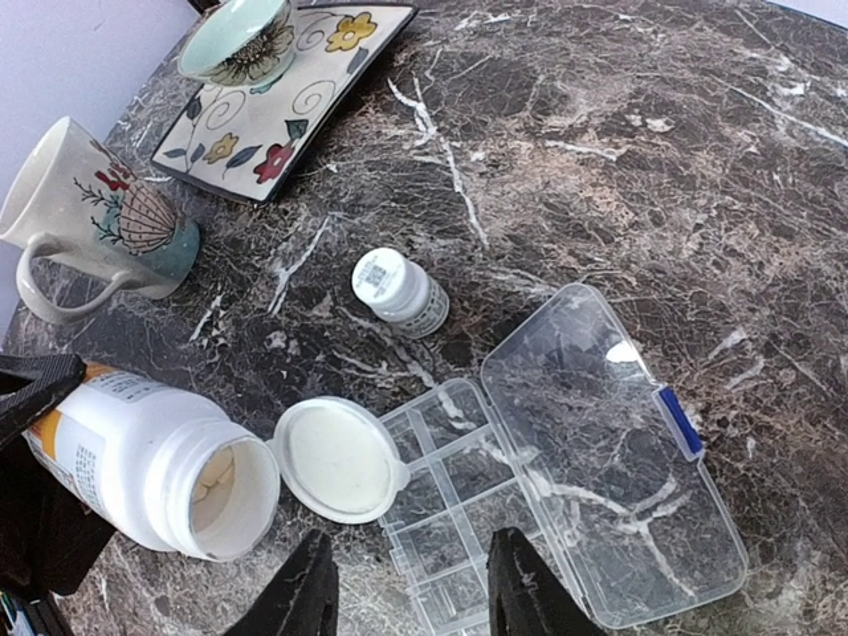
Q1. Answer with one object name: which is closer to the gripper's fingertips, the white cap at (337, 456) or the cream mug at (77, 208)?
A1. the white cap

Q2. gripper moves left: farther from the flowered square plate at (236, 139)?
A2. nope

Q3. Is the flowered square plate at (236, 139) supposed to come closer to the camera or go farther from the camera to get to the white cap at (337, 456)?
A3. closer

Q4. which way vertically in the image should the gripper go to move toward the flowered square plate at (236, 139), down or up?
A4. up

